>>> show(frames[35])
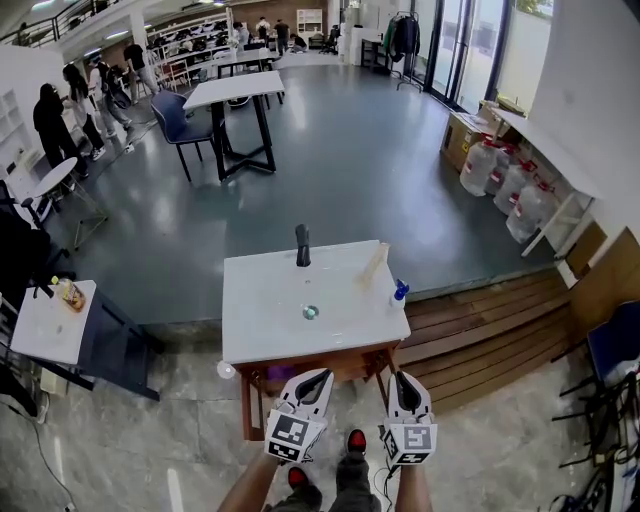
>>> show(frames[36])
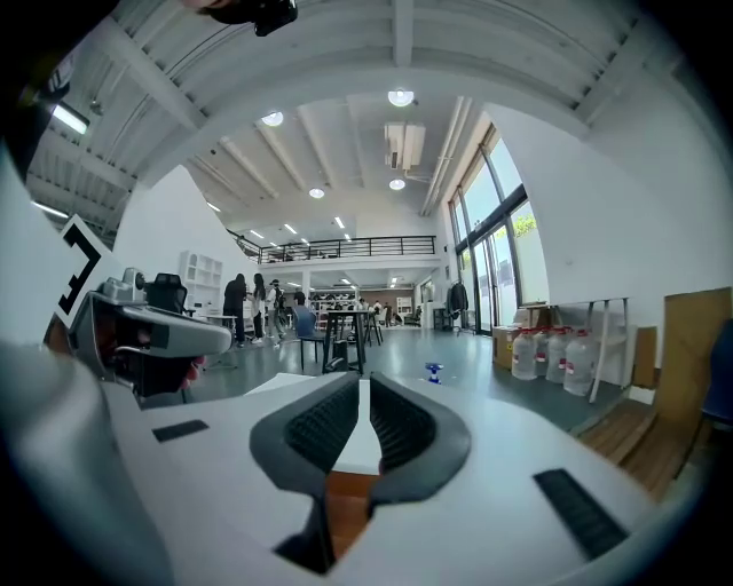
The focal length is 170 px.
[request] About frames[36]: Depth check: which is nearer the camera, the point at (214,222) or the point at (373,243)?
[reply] point at (214,222)
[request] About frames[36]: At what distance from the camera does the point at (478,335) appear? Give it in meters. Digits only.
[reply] 3.83
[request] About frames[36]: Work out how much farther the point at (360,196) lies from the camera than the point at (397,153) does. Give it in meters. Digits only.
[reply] 2.82
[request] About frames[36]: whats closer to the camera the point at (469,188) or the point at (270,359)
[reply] point at (270,359)
